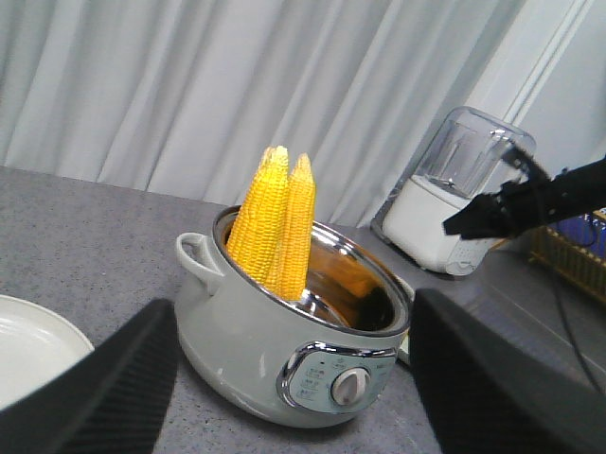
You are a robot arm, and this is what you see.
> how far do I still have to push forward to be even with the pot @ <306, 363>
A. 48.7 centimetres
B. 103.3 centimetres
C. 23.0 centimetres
C
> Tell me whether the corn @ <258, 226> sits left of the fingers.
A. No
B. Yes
B
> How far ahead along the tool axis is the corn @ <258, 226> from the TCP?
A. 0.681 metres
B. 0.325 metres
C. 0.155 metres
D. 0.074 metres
B
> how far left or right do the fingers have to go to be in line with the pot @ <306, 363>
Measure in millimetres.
17 millimetres right
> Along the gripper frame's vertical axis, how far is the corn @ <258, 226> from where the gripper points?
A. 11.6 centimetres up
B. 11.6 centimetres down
B
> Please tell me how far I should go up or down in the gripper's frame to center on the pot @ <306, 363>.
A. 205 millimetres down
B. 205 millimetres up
A
